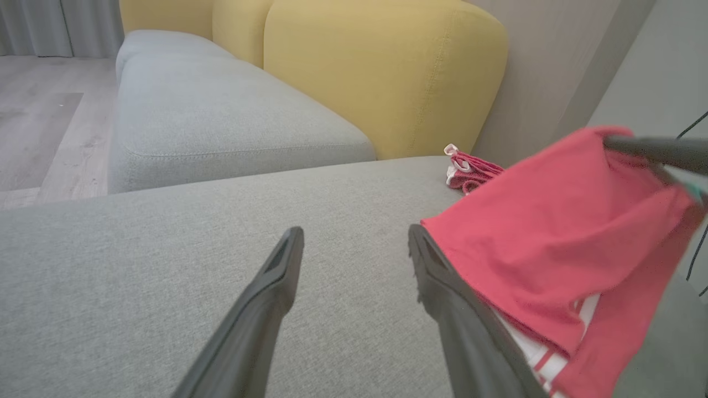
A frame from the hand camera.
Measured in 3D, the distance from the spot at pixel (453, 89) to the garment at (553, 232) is 53.7cm.
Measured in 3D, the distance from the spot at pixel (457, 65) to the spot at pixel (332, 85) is 43.5cm.
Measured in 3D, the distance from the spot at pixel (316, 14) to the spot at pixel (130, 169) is 85.2cm.
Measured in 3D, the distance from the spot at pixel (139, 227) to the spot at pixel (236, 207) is 8.6cm.
